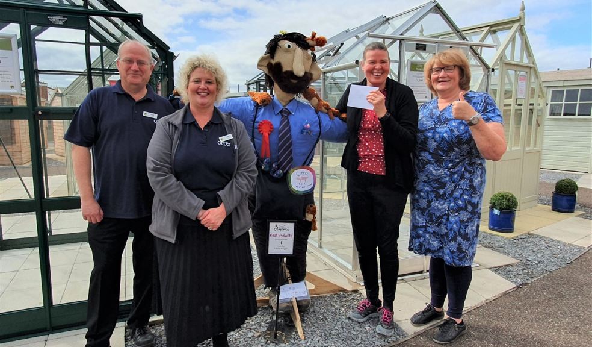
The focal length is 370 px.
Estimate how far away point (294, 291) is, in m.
2.609
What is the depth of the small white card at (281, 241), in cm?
246.1
